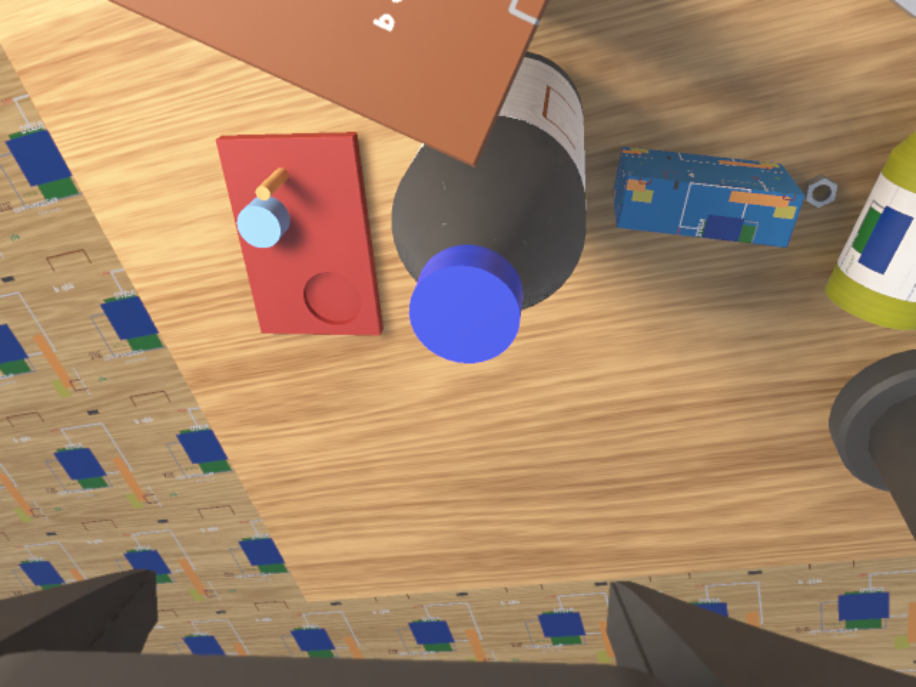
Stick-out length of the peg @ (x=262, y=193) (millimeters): 28
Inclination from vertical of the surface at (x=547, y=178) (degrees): 27
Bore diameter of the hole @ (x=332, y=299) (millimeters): 34
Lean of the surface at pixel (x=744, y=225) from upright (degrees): 90
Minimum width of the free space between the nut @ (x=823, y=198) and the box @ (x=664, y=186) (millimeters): 14
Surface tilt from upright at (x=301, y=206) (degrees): 90
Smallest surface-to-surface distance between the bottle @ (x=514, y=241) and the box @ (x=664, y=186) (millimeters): 21
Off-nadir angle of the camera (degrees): 33
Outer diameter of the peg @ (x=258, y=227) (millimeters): 24
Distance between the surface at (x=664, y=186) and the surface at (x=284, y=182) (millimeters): 190
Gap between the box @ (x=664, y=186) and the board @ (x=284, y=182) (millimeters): 130
